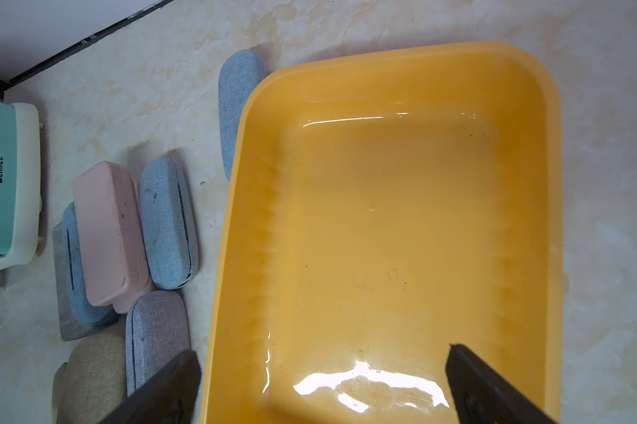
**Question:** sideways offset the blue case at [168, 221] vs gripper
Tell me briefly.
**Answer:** My estimate is 19.3cm left.

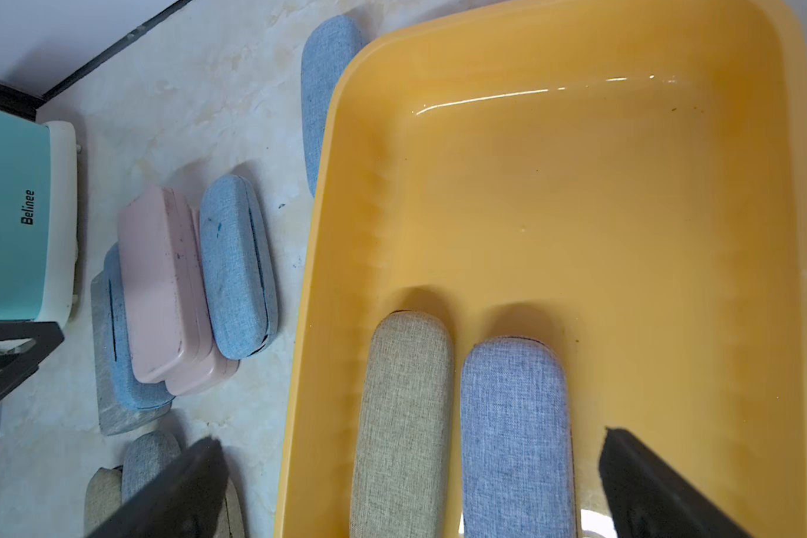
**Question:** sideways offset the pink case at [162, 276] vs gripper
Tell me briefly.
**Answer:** My estimate is 22.7cm left.

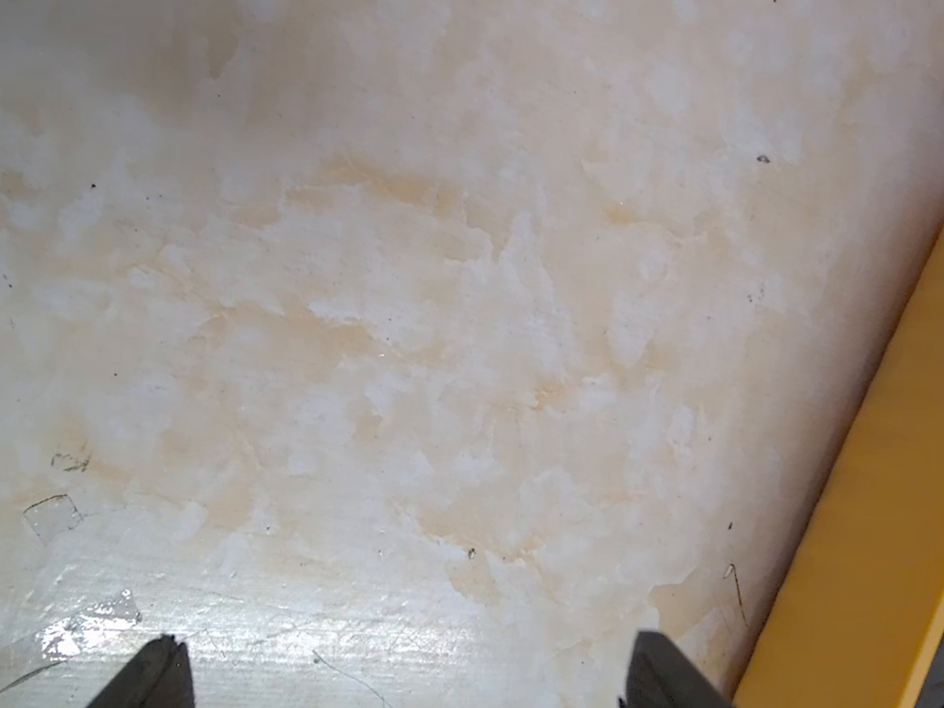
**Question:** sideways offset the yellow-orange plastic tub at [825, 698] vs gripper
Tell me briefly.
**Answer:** My estimate is 17.6cm right.

